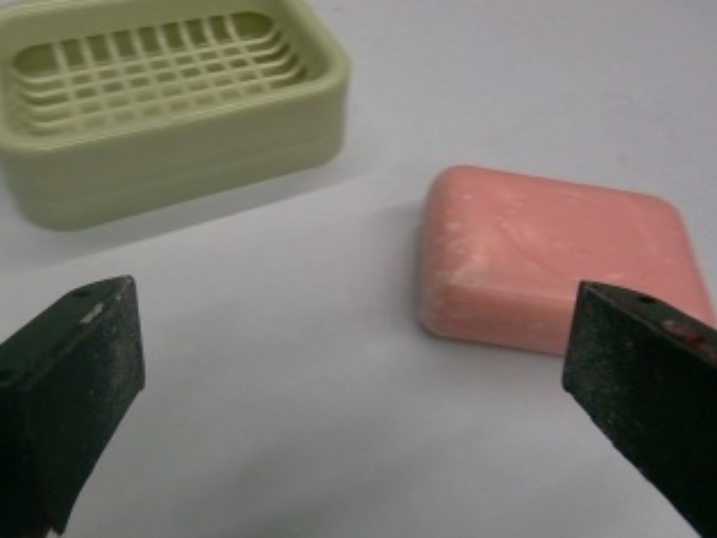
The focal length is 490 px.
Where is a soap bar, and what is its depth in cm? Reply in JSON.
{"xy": [525, 232], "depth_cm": 13.7}
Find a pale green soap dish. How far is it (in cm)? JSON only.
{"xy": [157, 101], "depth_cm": 17.6}
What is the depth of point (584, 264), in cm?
13.3
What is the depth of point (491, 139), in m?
0.204
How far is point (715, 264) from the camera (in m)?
0.175
